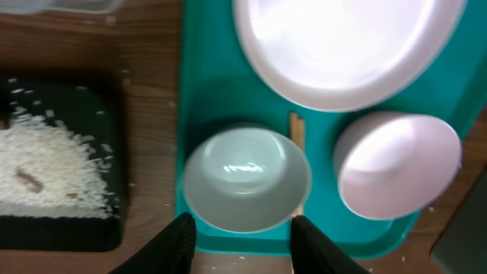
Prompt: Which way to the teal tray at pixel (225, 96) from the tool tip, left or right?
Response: My answer: left.

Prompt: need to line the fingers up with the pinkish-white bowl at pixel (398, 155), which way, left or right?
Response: Right, that's it.

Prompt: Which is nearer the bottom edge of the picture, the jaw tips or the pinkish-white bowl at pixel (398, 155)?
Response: The jaw tips are nearer the bottom of the picture than the pinkish-white bowl at pixel (398, 155).

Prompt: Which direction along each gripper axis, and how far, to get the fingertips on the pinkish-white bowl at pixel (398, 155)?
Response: Move the gripper 174 millimeters to the right, 68 millimeters down and 170 millimeters forward.

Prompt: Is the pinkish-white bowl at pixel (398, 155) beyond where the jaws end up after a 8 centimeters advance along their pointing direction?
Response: yep

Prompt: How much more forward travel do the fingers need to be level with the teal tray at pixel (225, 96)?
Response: Something like 164 millimeters.

